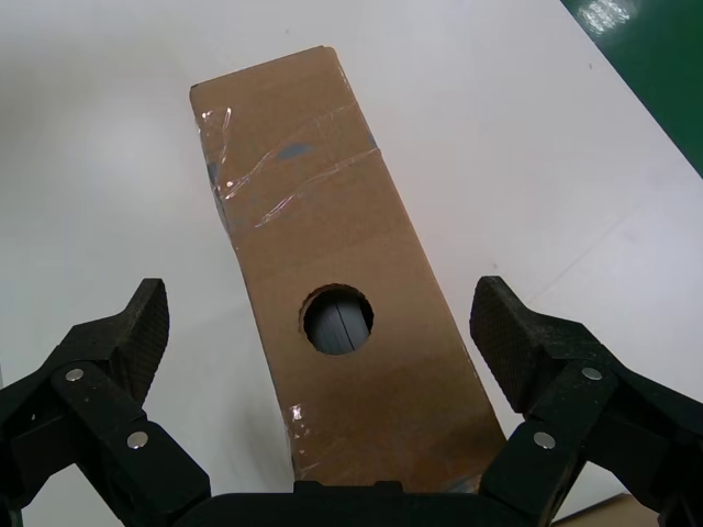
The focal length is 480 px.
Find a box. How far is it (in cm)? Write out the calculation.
Position in the image: (387, 411)
Endpoints: (252, 309), (424, 256)
Span in the image = √((424 - 252)² + (309 - 256)²) = 180 px
Real span ≈ 5.2 cm
Distance = focal length × real span / span in the image = 480 × 5.2 / 180 = 13.9 cm
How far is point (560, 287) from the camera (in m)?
0.384
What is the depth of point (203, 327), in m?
0.385
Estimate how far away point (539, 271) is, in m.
0.389
